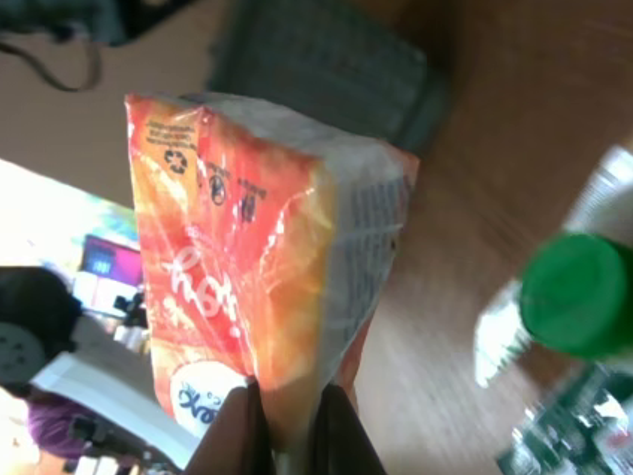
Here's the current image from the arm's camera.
Could you estimate how far the point at x=397, y=135 is from the camera? Give it in m. Format: JSON
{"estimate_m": 0.629}
depth of the point at x=439, y=235
Give it in m. Format: JSON
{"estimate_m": 0.545}
What's the difference between how far the point at x=120, y=121 is and how far the point at x=423, y=408 is from the camera? Give it in m. Format: JSON
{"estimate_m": 0.369}
